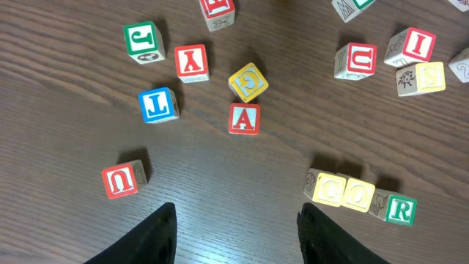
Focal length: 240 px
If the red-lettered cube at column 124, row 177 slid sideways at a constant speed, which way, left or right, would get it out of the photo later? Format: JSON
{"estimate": "right"}
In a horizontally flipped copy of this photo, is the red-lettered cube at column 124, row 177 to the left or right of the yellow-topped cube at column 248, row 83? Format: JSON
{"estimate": "right"}
